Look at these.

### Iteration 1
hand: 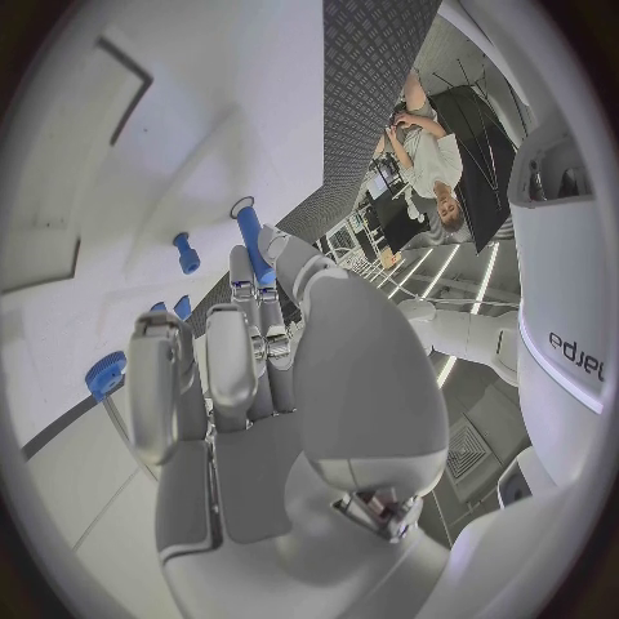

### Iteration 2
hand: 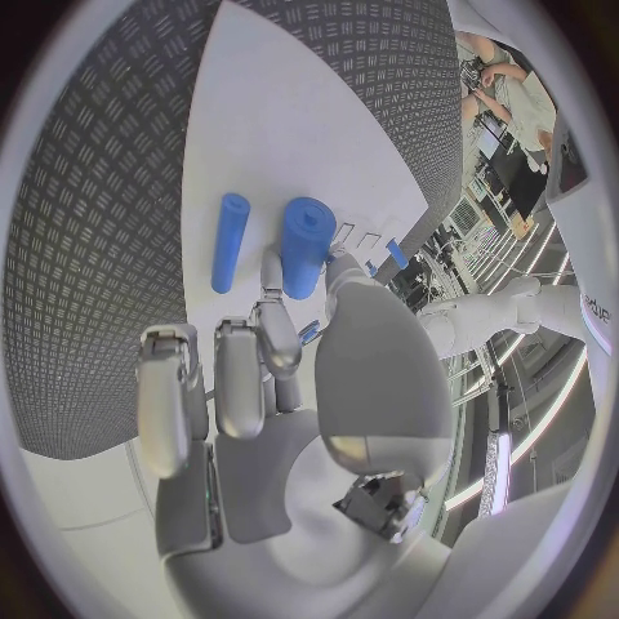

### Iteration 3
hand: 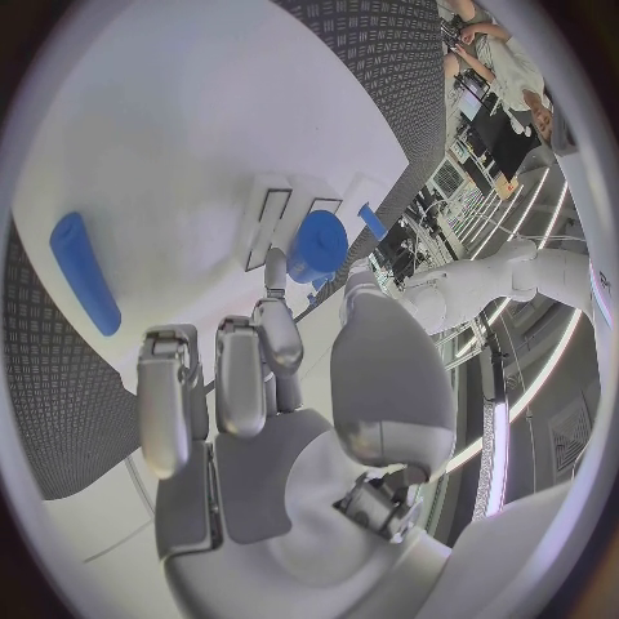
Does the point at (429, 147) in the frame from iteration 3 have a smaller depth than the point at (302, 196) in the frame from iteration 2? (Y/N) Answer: N.
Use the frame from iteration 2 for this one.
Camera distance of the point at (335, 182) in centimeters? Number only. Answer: 11
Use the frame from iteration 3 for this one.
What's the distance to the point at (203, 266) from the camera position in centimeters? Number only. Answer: 10
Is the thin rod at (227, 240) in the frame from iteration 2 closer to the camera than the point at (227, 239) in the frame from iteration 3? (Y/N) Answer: Y.
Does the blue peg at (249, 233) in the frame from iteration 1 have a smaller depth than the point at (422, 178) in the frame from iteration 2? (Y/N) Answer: Y.
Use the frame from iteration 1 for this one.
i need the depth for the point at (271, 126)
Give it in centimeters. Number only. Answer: 8
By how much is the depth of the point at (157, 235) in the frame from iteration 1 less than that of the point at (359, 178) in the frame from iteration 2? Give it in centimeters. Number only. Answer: 4
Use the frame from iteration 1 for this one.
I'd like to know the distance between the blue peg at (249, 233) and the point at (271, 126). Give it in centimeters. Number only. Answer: 6
